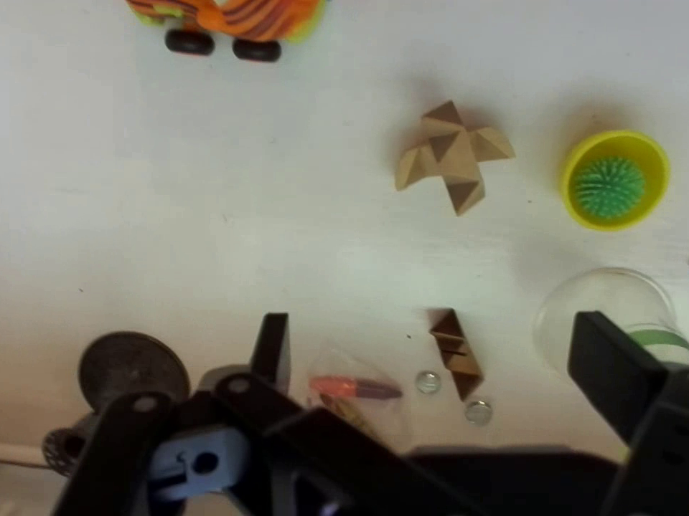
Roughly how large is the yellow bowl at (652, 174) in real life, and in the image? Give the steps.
Physical size ≈ 6.0 cm
Opposite edges: (615, 130), (615, 230)
Size in pixels = 230 - 130 = 100 px
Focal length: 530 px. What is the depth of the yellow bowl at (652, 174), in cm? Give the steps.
Distance = focal length * physical size / size in pixels = 530 * 6.0 / 100 = 31.8 cm
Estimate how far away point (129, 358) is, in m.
0.436
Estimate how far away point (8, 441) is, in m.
0.492
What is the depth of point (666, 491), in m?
0.071
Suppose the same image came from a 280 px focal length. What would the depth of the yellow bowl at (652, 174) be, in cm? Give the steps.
Distance = focal length * physical size / size in pixels = 280 * 6.0 / 100 = 16.8 cm
